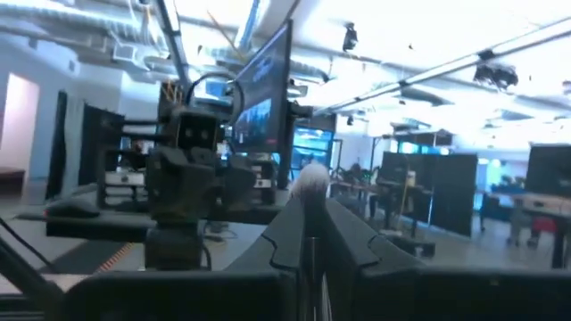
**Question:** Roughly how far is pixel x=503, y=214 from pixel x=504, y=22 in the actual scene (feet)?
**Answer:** 10

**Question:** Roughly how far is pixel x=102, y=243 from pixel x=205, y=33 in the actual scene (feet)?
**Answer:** 14

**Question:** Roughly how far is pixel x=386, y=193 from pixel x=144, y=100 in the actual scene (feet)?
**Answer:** 14

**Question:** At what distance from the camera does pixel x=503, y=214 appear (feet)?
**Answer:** 16

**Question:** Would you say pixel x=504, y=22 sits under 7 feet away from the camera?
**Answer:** No.

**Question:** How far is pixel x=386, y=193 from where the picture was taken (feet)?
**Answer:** 16

